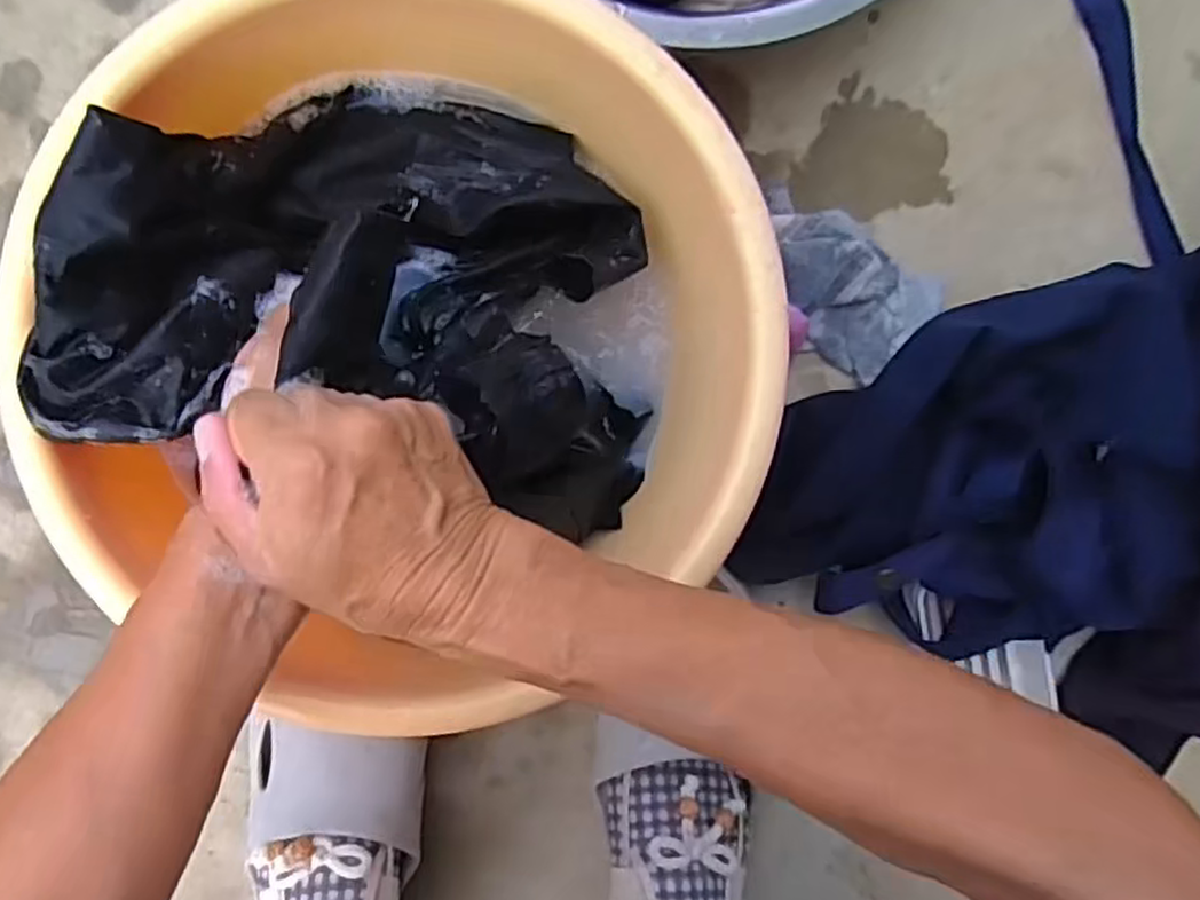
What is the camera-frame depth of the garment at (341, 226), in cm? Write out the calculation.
Edge pixels: (34, 301), (643, 420)
Real size across the line of sight ≈ 30.2 cm
Size in pixels = √((643 − 34)² + (420 − 301)²) = 621 px
Focal length ≈ 830 px
Distance = focal length × real size ÷ size in pixels = 830 × 30.2 ÷ 621 = 40.4 cm
